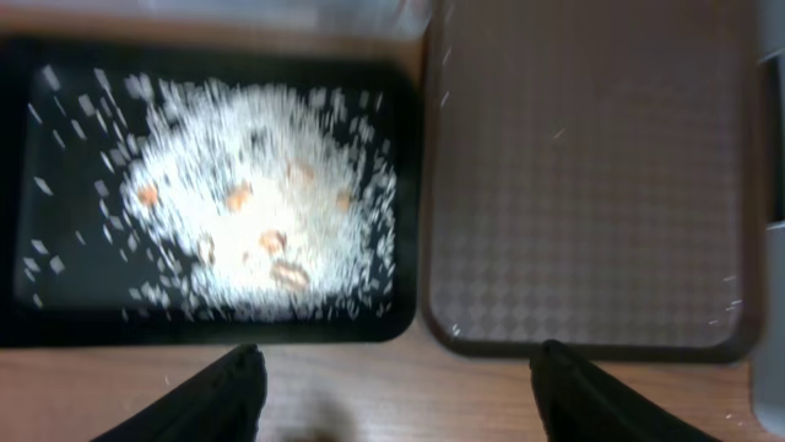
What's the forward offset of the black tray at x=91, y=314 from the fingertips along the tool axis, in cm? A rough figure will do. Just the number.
13
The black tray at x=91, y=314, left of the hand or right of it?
left
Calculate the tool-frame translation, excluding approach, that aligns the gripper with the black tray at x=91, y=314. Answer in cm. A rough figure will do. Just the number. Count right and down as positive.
(-20, 10)
